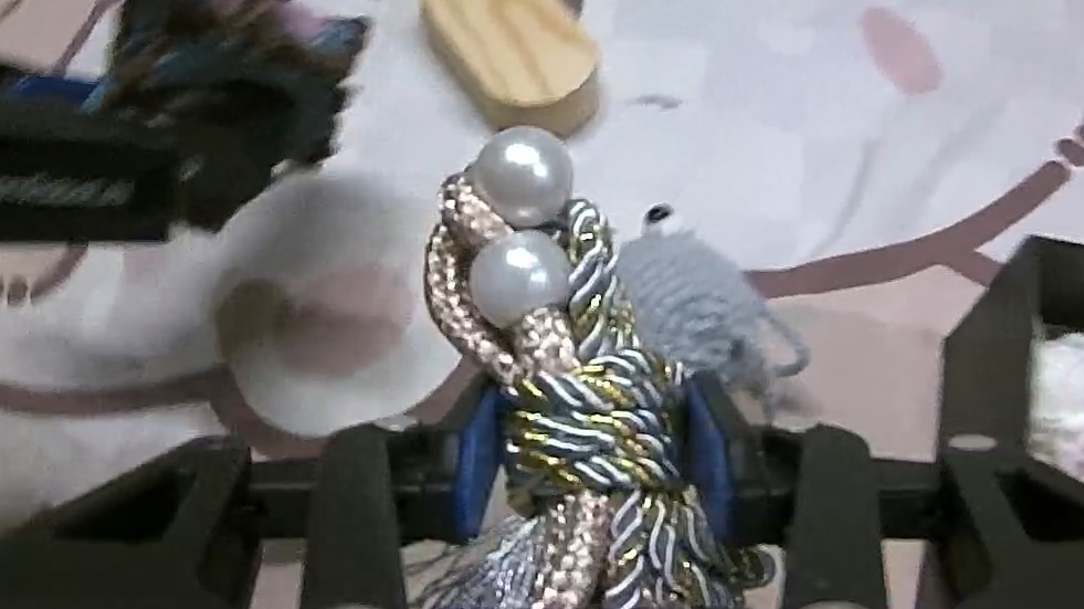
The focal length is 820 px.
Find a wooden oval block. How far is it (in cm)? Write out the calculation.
Position in the image: (518, 52)
Opposite edges: (459, 82), (563, 4)
Apparent size = sqrt((563 - 459)**2 + (82 - 4)**2) = 130 px
Real size ~ 4.8 cm
Distance from the camera = focal length * real size / apparent size = 820 * 4.8 / 130 = 30.3 cm
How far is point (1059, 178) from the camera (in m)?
0.278
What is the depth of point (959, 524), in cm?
7.4
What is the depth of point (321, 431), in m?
0.242
